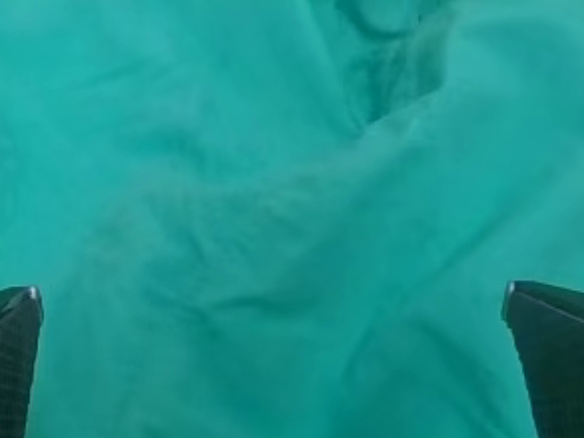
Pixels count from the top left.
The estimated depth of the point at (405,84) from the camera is 21.1 centimetres.
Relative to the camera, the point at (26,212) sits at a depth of 19.6 centimetres.
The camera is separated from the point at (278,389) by 15.7 centimetres.
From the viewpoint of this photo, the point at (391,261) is 17.0 centimetres away.
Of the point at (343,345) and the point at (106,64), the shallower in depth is the point at (343,345).
